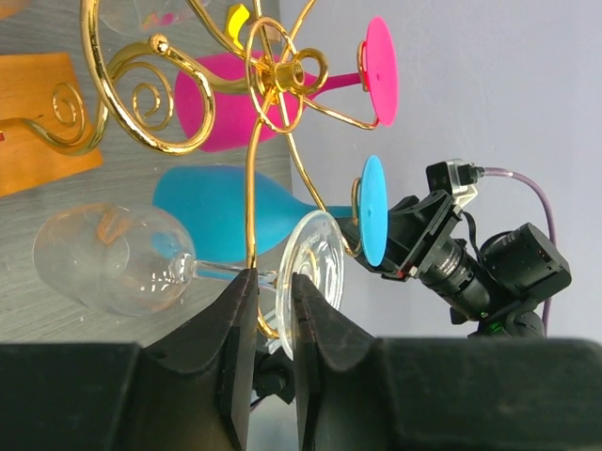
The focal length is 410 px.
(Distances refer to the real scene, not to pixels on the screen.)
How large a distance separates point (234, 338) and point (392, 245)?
350 millimetres

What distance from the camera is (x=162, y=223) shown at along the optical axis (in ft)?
0.744

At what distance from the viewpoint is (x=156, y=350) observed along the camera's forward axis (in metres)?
0.074

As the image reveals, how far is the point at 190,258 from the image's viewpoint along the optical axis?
0.231 m

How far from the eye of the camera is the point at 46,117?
1.274ft

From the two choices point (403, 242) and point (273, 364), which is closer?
point (403, 242)

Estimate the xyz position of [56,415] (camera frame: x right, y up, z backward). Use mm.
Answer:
(-19, -14, -29)

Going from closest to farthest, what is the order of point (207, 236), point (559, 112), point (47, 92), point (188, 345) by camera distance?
point (188, 345) < point (207, 236) < point (47, 92) < point (559, 112)

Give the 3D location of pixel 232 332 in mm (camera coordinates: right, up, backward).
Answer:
(-15, -23, -87)

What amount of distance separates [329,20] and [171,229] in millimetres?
735

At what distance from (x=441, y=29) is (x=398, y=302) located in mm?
529

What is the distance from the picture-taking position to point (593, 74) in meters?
0.646

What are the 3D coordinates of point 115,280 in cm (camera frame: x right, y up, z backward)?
(-10.0, -2.9, -21.1)

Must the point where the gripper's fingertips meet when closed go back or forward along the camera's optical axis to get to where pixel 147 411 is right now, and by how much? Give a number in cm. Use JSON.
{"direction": "back", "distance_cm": 11.2}

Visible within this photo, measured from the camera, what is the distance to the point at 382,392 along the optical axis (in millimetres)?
33

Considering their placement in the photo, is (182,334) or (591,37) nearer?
(182,334)

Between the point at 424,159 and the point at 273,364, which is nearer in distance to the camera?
the point at 273,364

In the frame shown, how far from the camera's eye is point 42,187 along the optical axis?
405 millimetres

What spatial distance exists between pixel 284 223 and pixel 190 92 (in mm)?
136

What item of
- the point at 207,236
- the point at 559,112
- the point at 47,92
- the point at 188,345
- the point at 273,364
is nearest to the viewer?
the point at 188,345

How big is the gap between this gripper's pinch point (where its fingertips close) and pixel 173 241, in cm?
9.8

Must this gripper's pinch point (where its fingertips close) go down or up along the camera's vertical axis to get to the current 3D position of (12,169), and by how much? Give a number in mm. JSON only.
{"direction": "up", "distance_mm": 71}

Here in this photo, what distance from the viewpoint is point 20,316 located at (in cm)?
38.6

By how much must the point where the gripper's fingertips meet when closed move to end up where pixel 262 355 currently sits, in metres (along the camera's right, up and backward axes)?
(-0.052, -0.193, -0.508)

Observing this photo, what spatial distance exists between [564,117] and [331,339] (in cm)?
74.9

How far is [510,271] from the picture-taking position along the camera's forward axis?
0.424 m

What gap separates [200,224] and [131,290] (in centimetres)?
9.3
